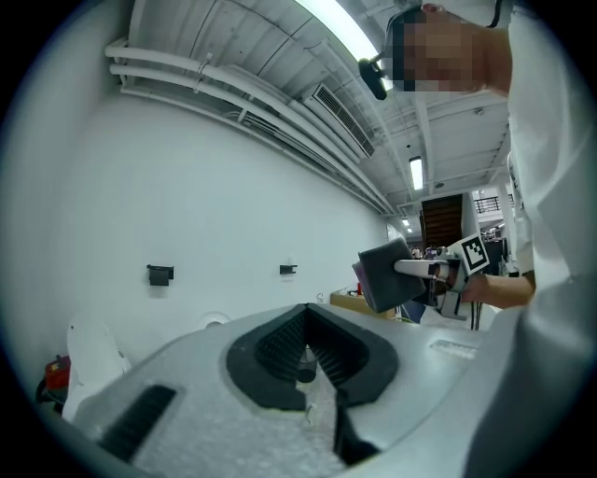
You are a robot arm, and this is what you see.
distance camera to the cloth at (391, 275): 23.9 cm
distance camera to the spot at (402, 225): 440.7 cm
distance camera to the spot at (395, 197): 334.7 cm
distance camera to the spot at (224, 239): 110.4 cm
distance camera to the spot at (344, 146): 164.3 cm
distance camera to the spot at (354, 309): 161.0 cm
